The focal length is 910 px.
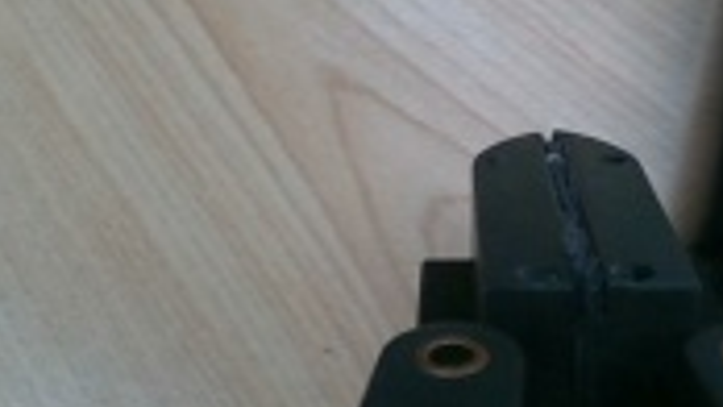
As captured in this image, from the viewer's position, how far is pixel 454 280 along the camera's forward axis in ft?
0.287

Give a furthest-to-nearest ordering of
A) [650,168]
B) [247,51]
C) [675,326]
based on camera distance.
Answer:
[247,51] > [650,168] > [675,326]

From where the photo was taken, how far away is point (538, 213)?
3.30 inches

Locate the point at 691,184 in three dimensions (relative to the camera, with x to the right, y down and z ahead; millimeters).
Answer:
(41, -2, 107)

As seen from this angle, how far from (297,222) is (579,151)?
6.4 cm

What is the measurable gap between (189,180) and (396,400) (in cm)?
9.7

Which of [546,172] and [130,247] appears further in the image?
[130,247]

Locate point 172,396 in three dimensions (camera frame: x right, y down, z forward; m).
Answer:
(-0.028, 0.029, 0.144)

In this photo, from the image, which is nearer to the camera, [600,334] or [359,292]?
[600,334]

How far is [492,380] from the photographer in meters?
0.068

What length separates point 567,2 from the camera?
149 mm

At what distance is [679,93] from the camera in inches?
5.45

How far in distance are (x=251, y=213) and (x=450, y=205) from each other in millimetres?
33

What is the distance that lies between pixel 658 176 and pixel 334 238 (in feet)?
0.170

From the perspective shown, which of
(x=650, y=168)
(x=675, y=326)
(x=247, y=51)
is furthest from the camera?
(x=247, y=51)

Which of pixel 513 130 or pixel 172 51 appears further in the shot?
pixel 172 51

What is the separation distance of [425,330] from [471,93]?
0.261 ft

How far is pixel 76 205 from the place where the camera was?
16.1 cm

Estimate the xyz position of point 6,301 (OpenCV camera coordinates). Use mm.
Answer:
(-58, 16, 158)

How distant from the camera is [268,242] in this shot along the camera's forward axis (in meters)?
0.149

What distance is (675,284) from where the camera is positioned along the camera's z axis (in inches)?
2.89

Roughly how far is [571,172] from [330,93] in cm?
7.1

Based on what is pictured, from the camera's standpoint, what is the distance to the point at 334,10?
0.161 meters
